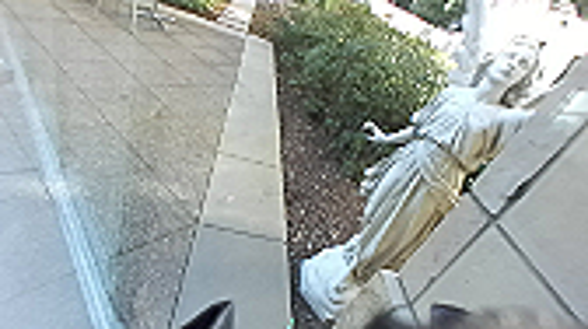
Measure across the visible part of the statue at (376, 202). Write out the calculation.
Physical size: about 118.9 cm
Endpoints: (301, 292), (516, 38)
Apparent size = sqrt((516 - 301)^2 + (292 - 38)^2) = 333 px
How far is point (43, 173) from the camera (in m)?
1.230
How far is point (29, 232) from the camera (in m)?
1.036
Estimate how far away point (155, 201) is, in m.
1.335
